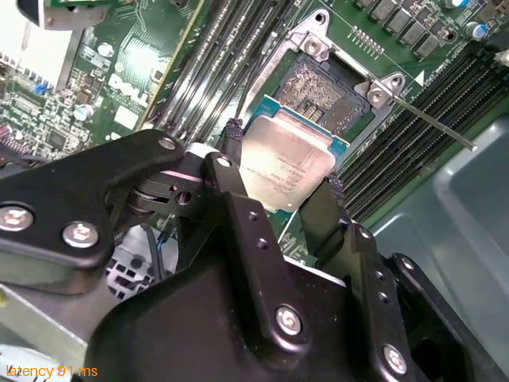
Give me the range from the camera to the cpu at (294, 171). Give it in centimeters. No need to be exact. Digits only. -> 15
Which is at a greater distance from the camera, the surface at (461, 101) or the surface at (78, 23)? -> surface at (461, 101)
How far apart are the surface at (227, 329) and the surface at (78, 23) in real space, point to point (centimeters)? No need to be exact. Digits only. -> 15
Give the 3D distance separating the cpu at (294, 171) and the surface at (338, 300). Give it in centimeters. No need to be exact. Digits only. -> 7
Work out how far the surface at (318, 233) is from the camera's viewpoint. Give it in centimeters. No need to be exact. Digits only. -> 14
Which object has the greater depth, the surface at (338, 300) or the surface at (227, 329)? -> surface at (338, 300)
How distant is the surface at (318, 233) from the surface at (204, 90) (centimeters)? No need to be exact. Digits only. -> 11
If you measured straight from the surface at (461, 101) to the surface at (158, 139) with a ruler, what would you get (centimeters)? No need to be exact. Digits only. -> 17
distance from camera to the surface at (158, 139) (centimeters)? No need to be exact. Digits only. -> 10
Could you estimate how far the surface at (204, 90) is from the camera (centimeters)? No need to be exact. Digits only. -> 19
